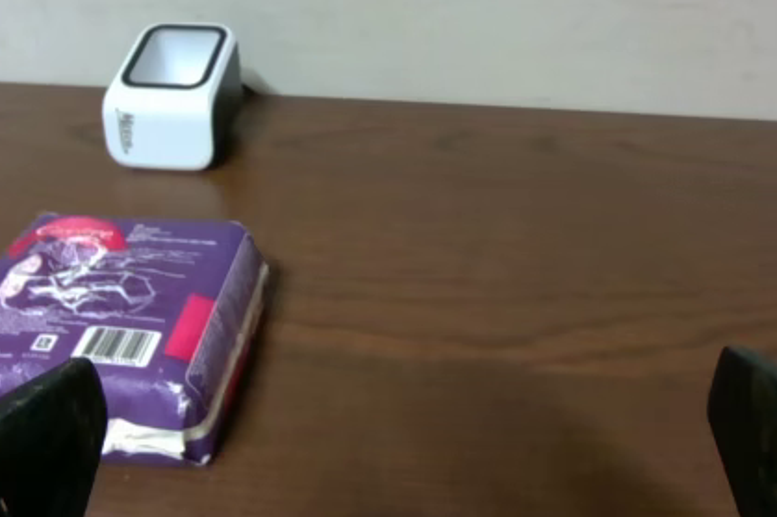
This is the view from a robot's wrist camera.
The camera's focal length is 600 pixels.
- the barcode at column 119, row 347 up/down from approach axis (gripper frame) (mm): 87 down
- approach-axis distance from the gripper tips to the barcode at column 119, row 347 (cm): 12
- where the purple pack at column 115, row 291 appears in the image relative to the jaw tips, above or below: above
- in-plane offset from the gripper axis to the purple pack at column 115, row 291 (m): 0.13 to the left and 0.08 down
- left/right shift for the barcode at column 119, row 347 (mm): 113 to the left
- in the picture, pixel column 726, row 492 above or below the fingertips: below
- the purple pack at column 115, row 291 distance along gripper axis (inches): 6
